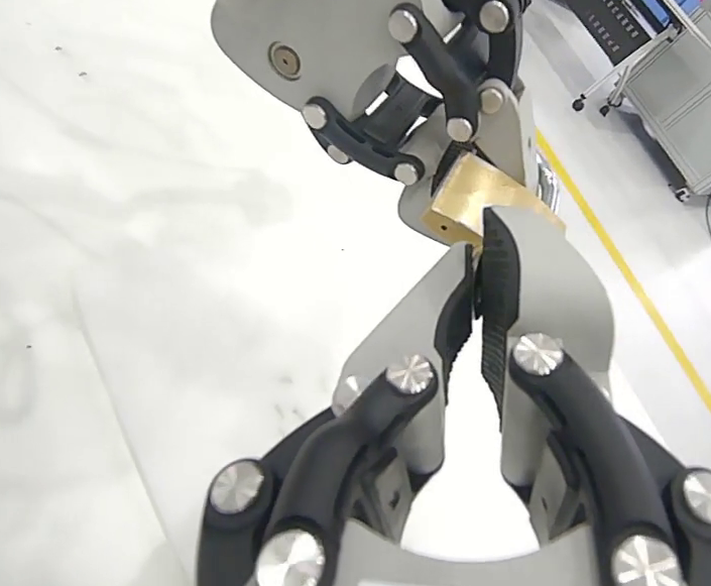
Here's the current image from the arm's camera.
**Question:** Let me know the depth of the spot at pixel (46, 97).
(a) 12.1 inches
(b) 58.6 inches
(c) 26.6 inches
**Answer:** a

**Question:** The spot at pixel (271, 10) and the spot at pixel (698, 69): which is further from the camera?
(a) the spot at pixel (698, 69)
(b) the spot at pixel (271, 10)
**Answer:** a

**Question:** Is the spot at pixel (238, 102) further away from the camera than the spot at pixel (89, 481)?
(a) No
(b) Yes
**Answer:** b

